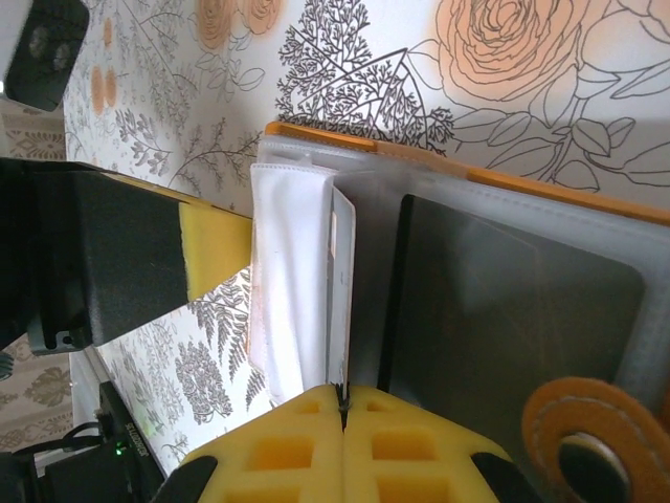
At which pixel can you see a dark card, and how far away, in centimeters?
(503, 314), 9.1 centimeters

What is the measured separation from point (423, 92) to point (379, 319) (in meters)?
0.064

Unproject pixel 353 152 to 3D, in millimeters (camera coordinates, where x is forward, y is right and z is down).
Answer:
(122, 5, -29)

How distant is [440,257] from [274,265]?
0.066 metres

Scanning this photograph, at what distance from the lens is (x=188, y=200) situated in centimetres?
15.1

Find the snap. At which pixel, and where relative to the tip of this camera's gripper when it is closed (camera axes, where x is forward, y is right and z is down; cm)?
[586, 440], offset (-2.5, 4.1, -0.4)

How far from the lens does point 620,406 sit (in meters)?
0.065

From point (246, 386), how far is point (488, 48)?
0.579 feet

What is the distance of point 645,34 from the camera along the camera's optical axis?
0.245 ft

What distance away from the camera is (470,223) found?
9.6cm

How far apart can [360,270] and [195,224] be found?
0.208 feet

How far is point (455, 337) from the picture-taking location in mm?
101

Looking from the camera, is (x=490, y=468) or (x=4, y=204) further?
(x=4, y=204)

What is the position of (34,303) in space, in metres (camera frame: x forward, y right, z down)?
(0.135, -0.101, 0.017)

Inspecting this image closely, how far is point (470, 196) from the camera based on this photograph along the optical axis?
0.095 m

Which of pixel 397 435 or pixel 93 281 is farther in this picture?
pixel 93 281

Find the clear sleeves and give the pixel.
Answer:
[287, 283]

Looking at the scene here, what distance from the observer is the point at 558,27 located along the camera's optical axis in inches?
3.34

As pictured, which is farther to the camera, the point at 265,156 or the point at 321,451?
the point at 265,156

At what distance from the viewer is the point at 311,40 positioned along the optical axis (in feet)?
0.462
